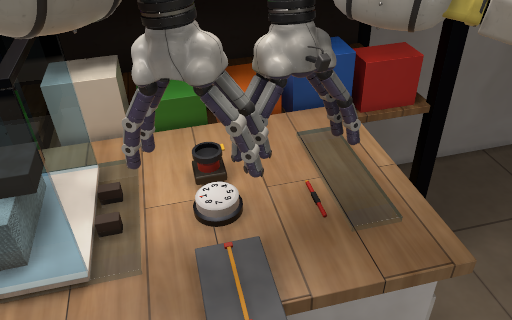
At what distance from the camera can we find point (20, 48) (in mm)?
695

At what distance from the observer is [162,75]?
2.180 ft

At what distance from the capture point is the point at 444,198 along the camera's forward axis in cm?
231.3

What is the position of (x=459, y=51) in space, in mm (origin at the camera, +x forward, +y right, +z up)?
(1374, 636, 339)

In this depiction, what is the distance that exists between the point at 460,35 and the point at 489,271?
1116mm

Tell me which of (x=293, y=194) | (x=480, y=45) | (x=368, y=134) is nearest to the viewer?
(x=293, y=194)

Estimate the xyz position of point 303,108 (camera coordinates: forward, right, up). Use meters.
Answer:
(1.407, 0.152, 0.165)

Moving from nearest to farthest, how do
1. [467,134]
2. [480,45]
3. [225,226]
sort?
1. [225,226]
2. [480,45]
3. [467,134]

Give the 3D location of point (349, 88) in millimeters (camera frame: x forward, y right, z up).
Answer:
(1405, 299, 229)

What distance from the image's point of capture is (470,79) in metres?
2.329

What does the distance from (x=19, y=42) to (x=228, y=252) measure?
53.5 centimetres

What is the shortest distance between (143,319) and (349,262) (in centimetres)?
41.3

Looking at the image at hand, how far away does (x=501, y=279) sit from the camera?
1884mm

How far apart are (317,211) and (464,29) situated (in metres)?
0.778

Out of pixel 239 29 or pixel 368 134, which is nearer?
pixel 368 134

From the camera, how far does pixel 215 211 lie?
96.9 cm

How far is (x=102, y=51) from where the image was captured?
1.731m

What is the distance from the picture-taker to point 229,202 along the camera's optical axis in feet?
3.217

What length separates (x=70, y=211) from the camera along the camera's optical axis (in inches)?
39.67

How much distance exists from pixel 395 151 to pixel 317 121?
4.305ft

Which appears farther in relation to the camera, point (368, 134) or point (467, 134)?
point (467, 134)

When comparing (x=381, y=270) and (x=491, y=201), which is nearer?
(x=381, y=270)

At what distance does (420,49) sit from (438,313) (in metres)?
1.223
